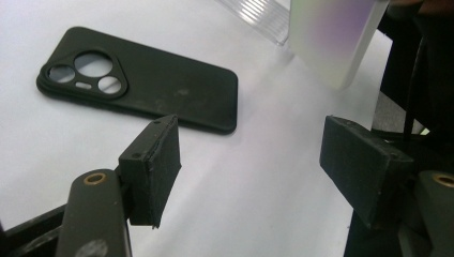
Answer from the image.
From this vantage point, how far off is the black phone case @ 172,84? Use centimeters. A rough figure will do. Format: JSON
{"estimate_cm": 21}

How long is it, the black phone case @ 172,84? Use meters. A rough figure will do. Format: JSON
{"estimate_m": 0.16}

